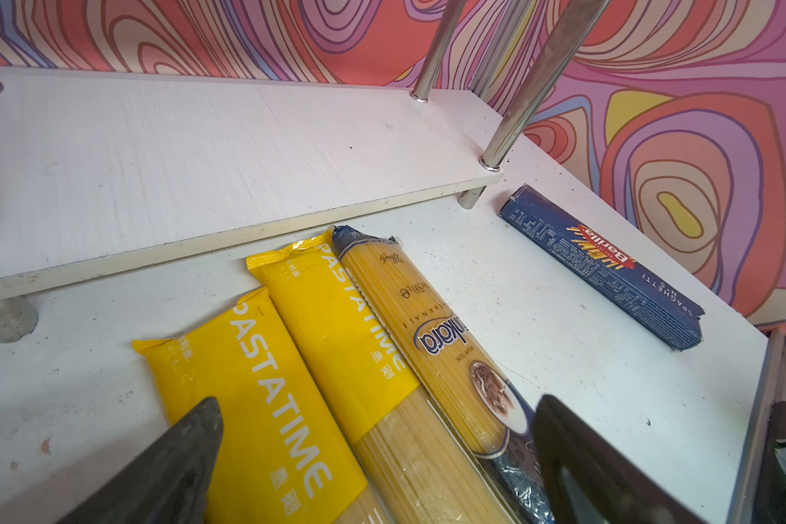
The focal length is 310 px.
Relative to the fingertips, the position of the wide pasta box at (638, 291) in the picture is higher.
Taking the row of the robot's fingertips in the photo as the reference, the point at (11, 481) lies below it.
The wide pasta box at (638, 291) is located 45.0 cm from the end effector's fingertips.
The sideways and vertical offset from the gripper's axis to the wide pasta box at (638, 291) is 33.6 cm to the right and 14.7 cm down.
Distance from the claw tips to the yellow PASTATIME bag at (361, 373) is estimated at 13.8 cm.
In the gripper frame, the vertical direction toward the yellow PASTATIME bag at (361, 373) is down.
